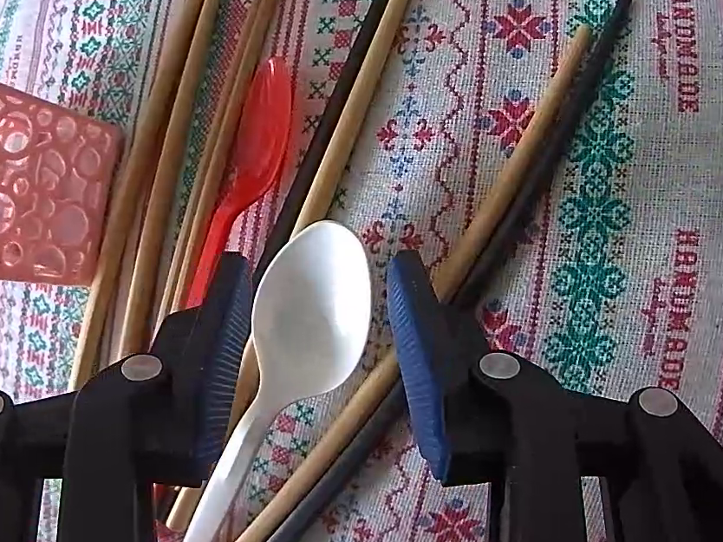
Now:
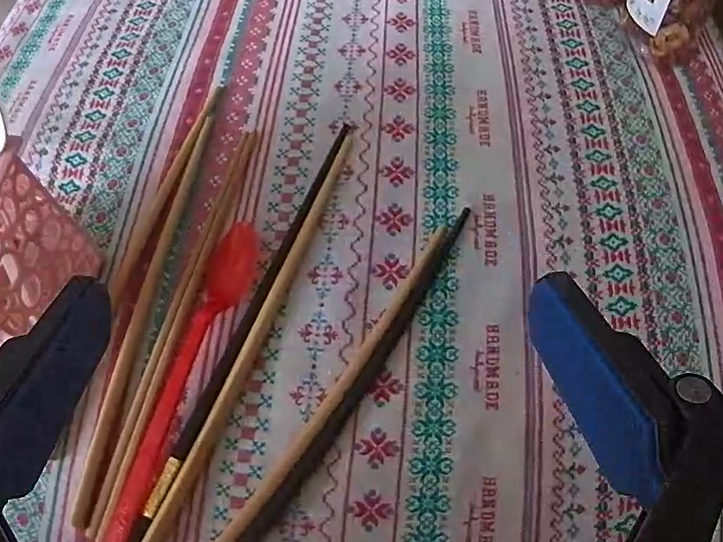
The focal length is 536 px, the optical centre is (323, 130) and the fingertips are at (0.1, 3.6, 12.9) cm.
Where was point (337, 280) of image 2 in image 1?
[424, 143]
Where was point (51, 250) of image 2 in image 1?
[21, 152]
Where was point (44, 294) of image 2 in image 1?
[24, 209]
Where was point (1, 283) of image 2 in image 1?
out of view
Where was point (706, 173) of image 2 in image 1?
out of view
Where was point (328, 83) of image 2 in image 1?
out of view
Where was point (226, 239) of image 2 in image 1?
[257, 88]
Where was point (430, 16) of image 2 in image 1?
out of view
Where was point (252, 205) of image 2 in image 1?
[296, 28]
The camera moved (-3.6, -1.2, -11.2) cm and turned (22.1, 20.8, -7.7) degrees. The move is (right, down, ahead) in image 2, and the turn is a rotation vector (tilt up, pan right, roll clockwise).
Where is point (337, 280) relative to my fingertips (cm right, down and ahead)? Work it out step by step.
Match in image 1: (424, 143)
Lens distortion: small
With the camera's turn undone = (424, 143) rotated by (-22.1, -20.8, 7.7) degrees = (207, 366)
Parallax in x = 207 − 337 = -130 px
Pixels from centre = 207 − 323 = -116 px
Depth = (focal length × move right − pixels from centre × move ahead) / parallax = (536 × (-3.6) − (-116) × (-11.2)) / (-130) = (-1929.6 − 1299.2) / (-130) = -3228.8 / (-130) = 24.8 cm
Right of the camera ≈ 0.7 cm
Down from the camera ≈ 7.1 cm
Offset = (right, down, depth) − fingertips = (0.7, 7.1, 24.8) − (0.1, 3.6, 12.9) = (0.6, 3.5, 11.9) cm
Between the fingers? no
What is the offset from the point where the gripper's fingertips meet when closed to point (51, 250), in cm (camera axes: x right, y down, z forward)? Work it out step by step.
Match in image 1: (21, 152)
Lens distortion: large, but it mostly cancels out here
With the camera's turn undone = (21, 152) rotated by (-22.1, -20.8, 7.7) degrees = (-397, 347)
Parallax in x = -397 − 51 = -448 px
Pixels from centre = -397 − 323 = -720 px
Depth = (focal length × move right − pixels from centre × move ahead) / parallax = (536 × (-3.6) − (-720) × (-11.2)) / (-448) = (-1929.6 − 8064) / (-448) = -9993.6 / (-448) = 22.3 cm
Right of the camera ≈ -12.7 cm
Down from the camera ≈ 5.6 cm
Offset = (right, down, depth) − fingertips = (-12.7, 5.6, 22.3) − (0.1, 3.6, 12.9) = (-12.8, 2.0, 9.4) cm
Between the fingers? no
